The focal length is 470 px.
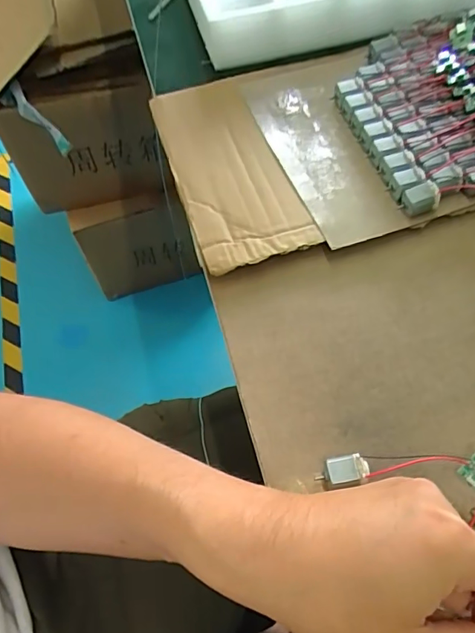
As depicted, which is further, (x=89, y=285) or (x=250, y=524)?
(x=89, y=285)

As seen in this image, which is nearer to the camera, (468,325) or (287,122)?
(468,325)

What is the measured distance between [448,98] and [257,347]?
0.853 ft

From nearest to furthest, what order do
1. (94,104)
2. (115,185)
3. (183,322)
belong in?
(94,104) < (115,185) < (183,322)

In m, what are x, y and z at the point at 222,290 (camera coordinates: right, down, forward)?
(-0.010, -0.014, 0.353)

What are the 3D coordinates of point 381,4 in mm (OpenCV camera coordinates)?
(129, -265, 471)

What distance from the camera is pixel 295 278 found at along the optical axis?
357mm

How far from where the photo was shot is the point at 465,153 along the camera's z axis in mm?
370

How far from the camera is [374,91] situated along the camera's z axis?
1.391 ft

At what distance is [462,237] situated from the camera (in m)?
0.363

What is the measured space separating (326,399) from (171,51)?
401 mm

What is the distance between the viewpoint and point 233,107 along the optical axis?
0.468m

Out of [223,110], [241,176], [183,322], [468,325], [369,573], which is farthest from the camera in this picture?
[183,322]

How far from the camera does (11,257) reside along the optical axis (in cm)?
150.0

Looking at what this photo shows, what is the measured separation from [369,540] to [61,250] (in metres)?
1.262

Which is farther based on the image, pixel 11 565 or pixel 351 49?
pixel 351 49

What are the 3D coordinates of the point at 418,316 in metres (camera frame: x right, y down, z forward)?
(0.123, 0.004, 0.318)

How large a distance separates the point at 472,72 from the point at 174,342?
3.350ft

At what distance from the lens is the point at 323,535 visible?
0.184 metres

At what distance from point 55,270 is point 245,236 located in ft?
3.599

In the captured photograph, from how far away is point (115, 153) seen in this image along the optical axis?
111.1cm

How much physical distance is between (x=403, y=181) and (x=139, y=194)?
843 mm

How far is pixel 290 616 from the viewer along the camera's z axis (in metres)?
0.178
